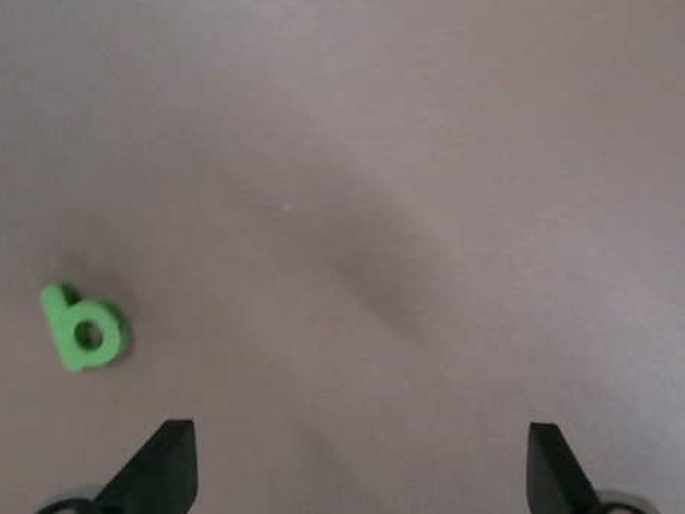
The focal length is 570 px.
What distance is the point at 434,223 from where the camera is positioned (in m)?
0.206

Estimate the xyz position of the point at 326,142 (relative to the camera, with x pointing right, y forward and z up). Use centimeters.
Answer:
(-0.5, 20.6, 4.1)

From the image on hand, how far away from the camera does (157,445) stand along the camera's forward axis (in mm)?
140

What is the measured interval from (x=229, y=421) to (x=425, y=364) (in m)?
0.079

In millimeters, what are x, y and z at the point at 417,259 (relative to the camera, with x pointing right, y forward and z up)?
(28, 209, -1)

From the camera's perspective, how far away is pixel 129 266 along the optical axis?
0.723ft

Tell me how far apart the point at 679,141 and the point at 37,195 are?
0.235 metres

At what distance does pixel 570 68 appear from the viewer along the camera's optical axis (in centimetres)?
19.3

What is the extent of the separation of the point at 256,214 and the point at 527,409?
12.6 centimetres

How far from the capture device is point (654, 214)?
0.650ft

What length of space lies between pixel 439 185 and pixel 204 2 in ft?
0.343

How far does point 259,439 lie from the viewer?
0.744 feet

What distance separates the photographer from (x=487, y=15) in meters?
0.193

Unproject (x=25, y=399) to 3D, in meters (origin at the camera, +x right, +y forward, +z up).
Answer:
(-0.121, 0.233, -0.055)

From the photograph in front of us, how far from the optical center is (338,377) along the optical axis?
0.220 meters

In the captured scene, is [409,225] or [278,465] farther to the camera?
[278,465]

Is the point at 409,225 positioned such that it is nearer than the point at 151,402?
Yes

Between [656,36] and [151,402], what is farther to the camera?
[151,402]

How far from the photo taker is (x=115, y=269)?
22.1 cm

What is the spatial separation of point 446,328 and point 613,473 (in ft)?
0.289

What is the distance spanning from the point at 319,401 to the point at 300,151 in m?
0.094
